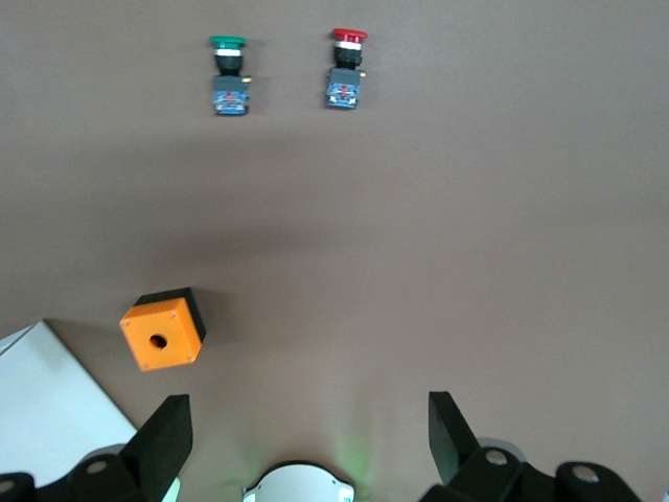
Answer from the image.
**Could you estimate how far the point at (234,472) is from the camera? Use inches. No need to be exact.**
around 27 in

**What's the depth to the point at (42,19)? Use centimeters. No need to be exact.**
around 42 cm

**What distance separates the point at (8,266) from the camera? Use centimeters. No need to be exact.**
around 53 cm

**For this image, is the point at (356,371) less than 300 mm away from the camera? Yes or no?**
no

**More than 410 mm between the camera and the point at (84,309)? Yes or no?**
yes

